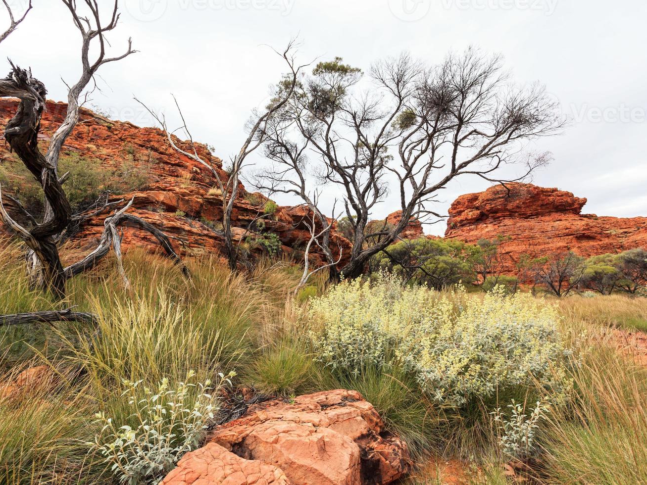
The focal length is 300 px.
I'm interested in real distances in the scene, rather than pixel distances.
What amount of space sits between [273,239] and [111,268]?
5.00 meters

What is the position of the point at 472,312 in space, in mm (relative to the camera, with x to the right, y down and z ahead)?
(1921, 900, 3944)

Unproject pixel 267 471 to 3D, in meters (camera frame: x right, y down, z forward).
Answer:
(-0.30, 1.21, 1.56)

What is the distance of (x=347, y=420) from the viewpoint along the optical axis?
2.24 meters

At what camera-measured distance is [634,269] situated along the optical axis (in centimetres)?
2311

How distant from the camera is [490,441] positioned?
262 cm

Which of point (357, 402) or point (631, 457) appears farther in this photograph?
point (357, 402)

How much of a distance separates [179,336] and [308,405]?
1570mm

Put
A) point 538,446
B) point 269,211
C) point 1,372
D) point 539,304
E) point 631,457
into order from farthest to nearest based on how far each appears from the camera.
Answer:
point 269,211
point 539,304
point 538,446
point 1,372
point 631,457

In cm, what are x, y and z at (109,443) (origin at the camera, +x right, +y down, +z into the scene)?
(-124, 116, 166)

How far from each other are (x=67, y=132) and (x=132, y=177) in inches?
231

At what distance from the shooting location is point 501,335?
3.43 m

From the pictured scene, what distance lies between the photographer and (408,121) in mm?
13548

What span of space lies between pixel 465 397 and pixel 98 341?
3568 mm

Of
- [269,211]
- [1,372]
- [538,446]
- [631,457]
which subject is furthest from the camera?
[269,211]

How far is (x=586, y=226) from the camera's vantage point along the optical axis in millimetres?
38503

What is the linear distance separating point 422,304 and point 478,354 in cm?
199

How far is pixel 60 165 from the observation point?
773 cm

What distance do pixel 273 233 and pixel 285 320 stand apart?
19.3ft

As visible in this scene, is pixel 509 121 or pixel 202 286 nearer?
pixel 202 286

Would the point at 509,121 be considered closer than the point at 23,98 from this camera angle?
No

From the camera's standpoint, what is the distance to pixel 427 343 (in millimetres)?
2893

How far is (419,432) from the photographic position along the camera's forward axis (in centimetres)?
268
